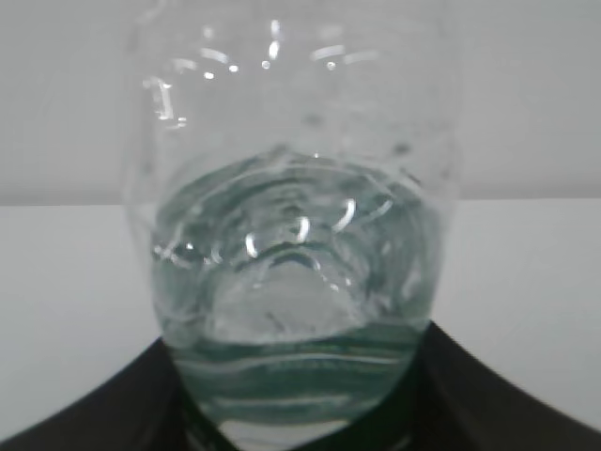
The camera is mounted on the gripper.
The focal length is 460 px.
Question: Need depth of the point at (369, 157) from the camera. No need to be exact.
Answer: 0.30 m

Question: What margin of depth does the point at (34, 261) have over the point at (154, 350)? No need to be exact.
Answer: 0.16 m

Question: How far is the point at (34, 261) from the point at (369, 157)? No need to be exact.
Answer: 0.21 m

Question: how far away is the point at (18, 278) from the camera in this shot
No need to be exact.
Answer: 0.24 m

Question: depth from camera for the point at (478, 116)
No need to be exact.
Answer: 0.28 m

